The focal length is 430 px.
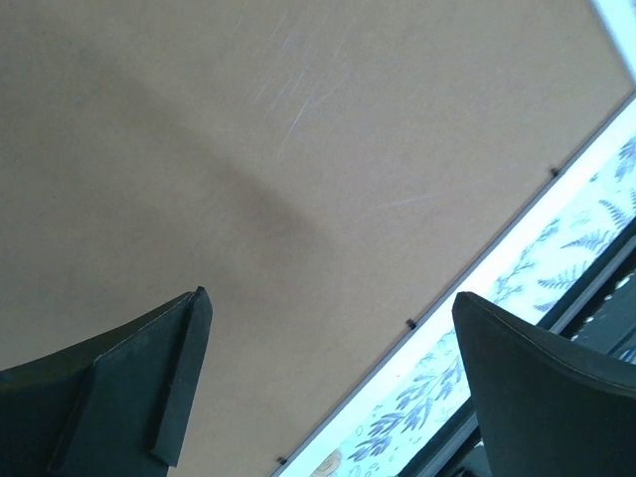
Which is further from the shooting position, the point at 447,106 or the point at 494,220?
the point at 494,220

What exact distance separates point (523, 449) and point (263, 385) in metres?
0.184

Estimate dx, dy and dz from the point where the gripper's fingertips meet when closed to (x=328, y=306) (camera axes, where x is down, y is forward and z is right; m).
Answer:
(0.019, 0.097, 0.001)

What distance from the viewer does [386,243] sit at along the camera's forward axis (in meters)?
0.242

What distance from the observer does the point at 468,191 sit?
0.245 m

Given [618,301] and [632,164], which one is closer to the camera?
[632,164]

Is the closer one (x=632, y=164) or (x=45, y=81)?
(x=45, y=81)

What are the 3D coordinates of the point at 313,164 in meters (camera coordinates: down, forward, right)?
(-0.038, 0.220, -0.002)

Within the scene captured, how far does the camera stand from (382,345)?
262mm

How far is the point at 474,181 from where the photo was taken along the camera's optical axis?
24.4 centimetres

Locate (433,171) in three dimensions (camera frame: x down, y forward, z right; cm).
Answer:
(-3.7, 23.6, 6.5)

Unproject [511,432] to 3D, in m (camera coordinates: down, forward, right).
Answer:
(0.046, 0.097, 0.046)

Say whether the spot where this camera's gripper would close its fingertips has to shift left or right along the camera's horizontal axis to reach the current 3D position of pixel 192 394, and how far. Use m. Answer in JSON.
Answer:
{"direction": "left", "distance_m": 0.044}

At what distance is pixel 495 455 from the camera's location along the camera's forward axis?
0.354 feet

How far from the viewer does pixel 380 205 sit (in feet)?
0.770

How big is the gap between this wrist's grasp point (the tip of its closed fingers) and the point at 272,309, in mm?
96

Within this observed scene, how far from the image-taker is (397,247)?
24.5cm

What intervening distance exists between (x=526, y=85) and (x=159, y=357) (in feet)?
0.764

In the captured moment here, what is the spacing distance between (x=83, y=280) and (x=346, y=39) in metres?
0.173

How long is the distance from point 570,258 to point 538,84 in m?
0.137

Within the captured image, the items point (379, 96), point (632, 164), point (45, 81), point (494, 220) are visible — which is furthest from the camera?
point (632, 164)

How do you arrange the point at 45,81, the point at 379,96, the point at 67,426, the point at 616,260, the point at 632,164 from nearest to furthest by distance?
the point at 67,426, the point at 45,81, the point at 379,96, the point at 632,164, the point at 616,260

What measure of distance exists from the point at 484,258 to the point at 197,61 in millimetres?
193

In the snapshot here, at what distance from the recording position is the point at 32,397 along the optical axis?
0.065 m

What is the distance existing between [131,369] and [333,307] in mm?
161

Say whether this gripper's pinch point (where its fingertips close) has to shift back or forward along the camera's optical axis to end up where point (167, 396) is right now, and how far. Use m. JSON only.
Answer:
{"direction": "back", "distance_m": 0.036}

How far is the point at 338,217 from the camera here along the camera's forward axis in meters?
0.231
